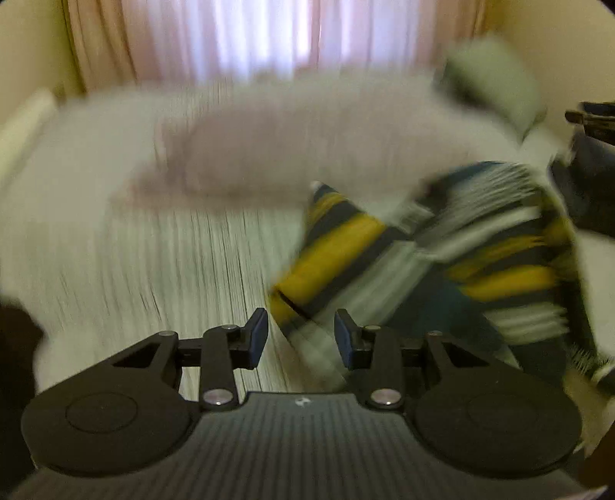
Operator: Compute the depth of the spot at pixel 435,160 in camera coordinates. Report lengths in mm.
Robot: The spot at pixel 435,160 appears at a camera distance of 560 mm.
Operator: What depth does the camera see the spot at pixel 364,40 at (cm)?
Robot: Measured from the camera, the spot at pixel 364,40 is 118 cm away.
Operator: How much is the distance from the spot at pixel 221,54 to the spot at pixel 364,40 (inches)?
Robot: The vector from the spot at pixel 221,54 to the spot at pixel 364,40 has a length of 30 in.
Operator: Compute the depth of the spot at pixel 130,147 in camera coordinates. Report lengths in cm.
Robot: Looking through the camera, the spot at pixel 130,147 is about 53 cm away.
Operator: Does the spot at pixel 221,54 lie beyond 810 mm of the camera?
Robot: yes
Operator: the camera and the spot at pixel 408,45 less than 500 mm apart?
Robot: no
